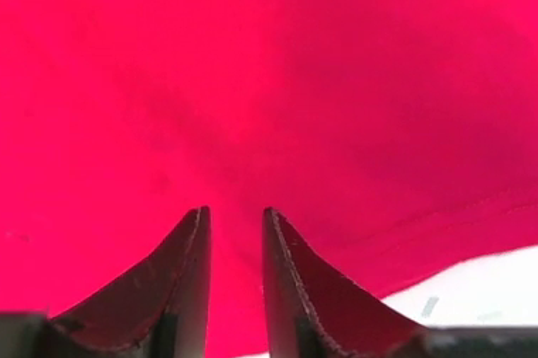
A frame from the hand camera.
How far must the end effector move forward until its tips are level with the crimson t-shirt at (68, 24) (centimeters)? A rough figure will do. 5 centimeters
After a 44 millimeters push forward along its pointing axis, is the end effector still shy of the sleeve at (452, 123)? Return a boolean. False
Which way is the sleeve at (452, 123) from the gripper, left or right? Right
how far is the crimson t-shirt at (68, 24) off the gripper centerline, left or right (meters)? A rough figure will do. Left: 0.05 meters
